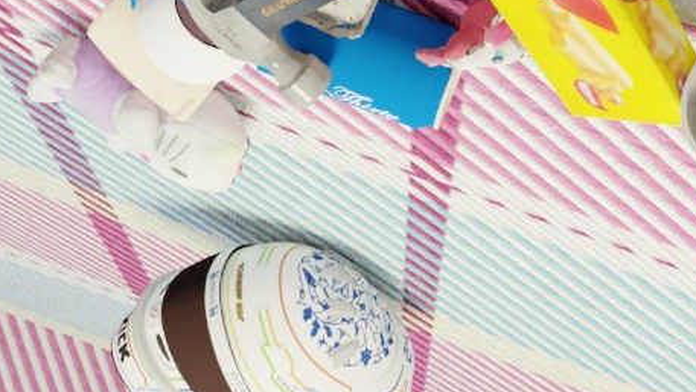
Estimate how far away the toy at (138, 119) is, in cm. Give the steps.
Opposite edges: (45, 57), (242, 166)
Physical size ≈ 20.7 cm
Apparent size = √((242 - 45)² + (166 - 57)²) = 225 px
Focal length ≈ 1400 px
Depth = focal length × physical size / apparent size = 1400 × 20.7 / 225 = 128.8 cm
